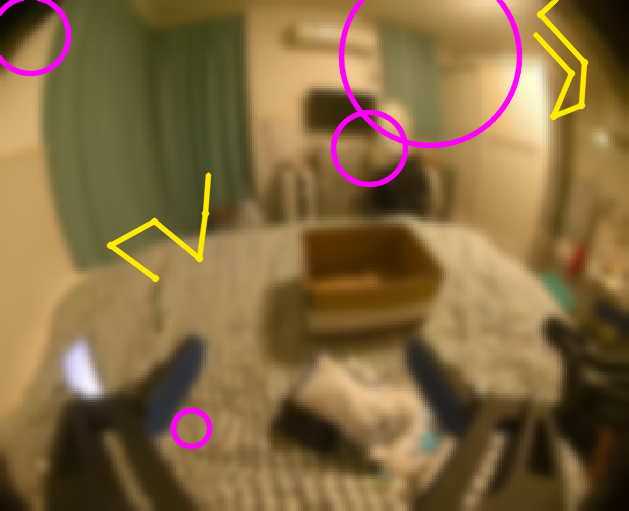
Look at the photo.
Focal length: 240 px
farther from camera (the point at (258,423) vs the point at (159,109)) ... the point at (159,109)
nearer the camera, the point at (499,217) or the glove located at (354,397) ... the glove located at (354,397)
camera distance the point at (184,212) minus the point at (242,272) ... 1.69 meters
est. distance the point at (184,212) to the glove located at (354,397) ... 2.50 meters
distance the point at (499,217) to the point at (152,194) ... 3.35 meters
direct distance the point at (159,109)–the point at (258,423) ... 2.53 meters
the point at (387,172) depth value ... 1.44 meters
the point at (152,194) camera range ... 1.73 meters
